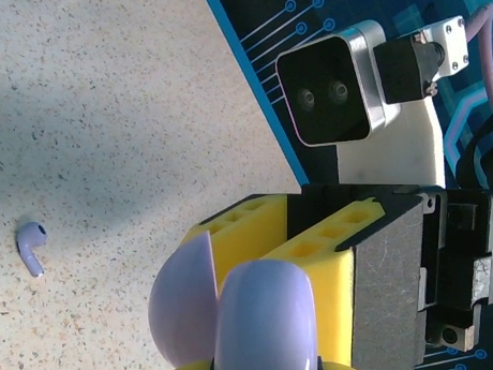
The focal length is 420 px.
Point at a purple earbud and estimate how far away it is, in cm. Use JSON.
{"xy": [31, 236], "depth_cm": 24.6}
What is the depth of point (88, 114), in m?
0.334
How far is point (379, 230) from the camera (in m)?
0.120
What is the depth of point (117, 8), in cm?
41.7
